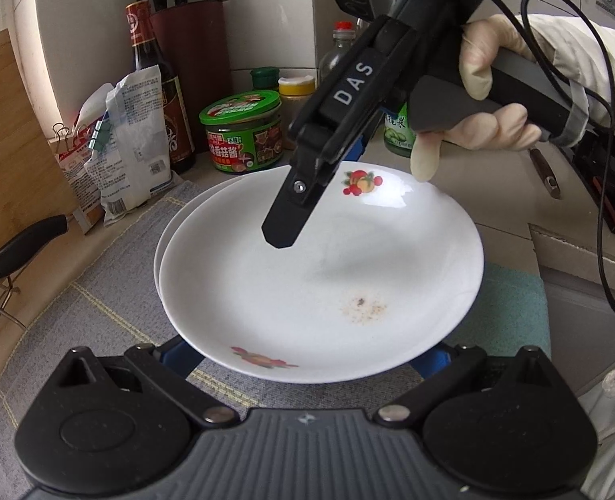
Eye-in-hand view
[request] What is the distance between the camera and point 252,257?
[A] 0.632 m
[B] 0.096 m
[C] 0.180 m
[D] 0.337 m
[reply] [C]
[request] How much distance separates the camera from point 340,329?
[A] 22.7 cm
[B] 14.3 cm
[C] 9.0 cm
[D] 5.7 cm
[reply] [B]
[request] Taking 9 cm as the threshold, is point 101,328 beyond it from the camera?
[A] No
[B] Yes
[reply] [B]
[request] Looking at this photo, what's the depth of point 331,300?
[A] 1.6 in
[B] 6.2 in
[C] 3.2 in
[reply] [B]
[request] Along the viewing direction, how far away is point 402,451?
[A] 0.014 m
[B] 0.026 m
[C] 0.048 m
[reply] [C]
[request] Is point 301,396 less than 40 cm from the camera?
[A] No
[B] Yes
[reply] [B]
